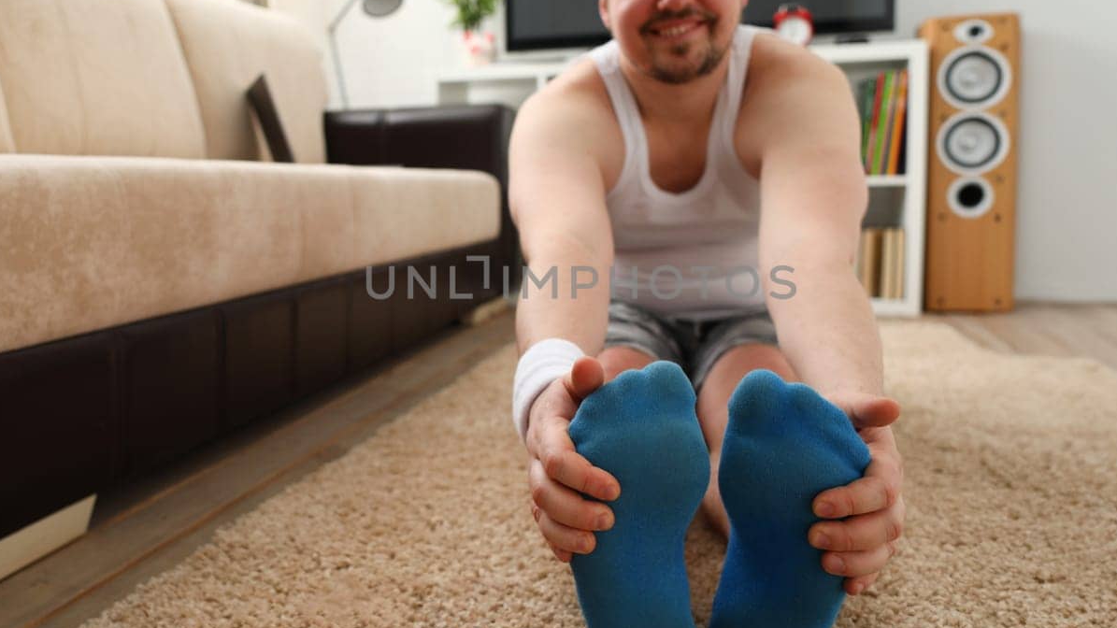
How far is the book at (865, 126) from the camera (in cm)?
272.5
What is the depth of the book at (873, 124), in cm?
271.3
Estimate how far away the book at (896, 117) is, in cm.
268.8
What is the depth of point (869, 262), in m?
2.732
